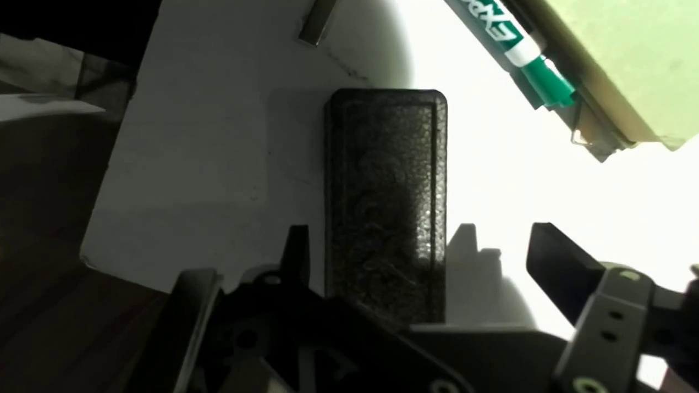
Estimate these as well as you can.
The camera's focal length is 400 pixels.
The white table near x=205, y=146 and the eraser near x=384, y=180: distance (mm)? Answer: About 87 millimetres.
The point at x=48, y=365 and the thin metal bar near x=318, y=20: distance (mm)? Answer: About 328 millimetres.
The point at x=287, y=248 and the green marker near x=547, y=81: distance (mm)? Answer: About 141 millimetres.
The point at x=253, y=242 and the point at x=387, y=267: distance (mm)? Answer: About 65 millimetres.
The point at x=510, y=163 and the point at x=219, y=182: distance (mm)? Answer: About 142 millimetres.
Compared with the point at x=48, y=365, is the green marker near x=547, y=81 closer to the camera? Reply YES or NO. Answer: YES.
